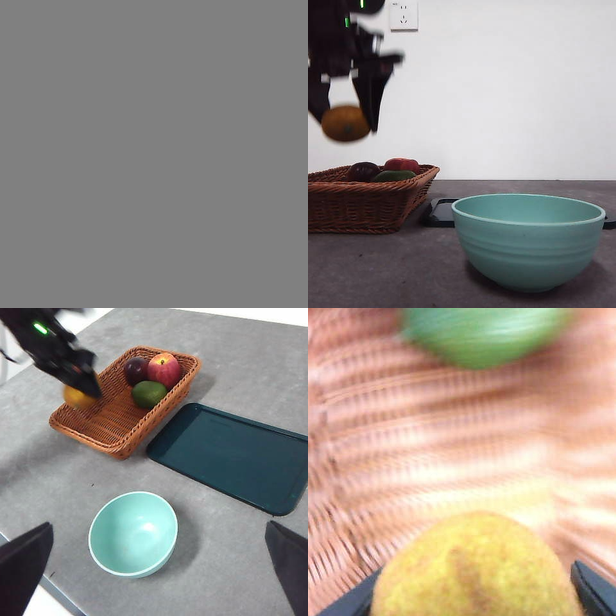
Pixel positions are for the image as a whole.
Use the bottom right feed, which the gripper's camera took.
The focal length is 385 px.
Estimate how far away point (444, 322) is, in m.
0.176
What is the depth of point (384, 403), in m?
0.222
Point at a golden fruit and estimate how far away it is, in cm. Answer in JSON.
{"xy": [480, 604], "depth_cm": 8.3}
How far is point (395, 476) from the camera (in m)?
0.226
